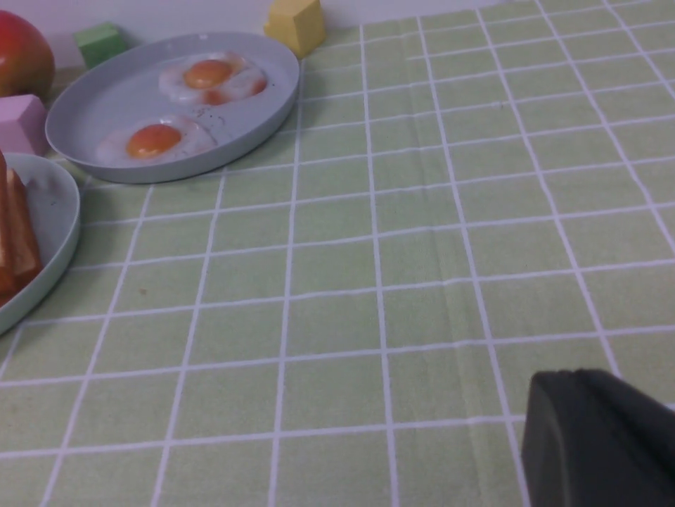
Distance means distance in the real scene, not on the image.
Measured point to point, the spot at pixel <567, 230> and the spot at pixel <318, 451> are 0.172 meters apart.
The distance from the camera to the spot at pixel <567, 230> comes out to 0.332 meters.
Looking through the camera, the spot at pixel <318, 451> is about 0.260 meters away.
The depth of the spot at pixel <226, 179> exceeds that of the spot at pixel <588, 469> by 0.323 meters.
Measured in 3D, the distance from the spot at pixel <67, 42> to the spot at pixel <230, 229> is 0.305 meters.
Ranking the spot at pixel <351, 348> and the spot at pixel <67, 42> by depth, the farther comes out as the spot at pixel <67, 42>.
Seen from the camera, the spot at pixel <230, 229> lies at a depth of 0.371 meters.
